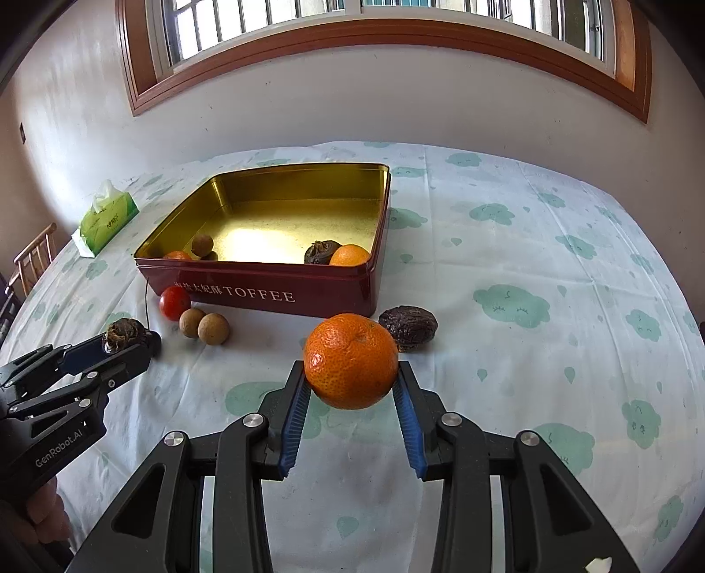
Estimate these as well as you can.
The distance between the camera and the dark wrinkled fruit at 409,329 comes out to 15.7 cm.
From where the picture was taken, the table at 551,265 is about 22.2 cm away.
The camera sees the orange mandarin at 351,360 at a depth of 9.9 cm.
Point 185,156 lies at roughly 67.6 cm from the camera.
The straight-line distance between the orange mandarin at 351,360 and point 153,211 is 50.1 cm.
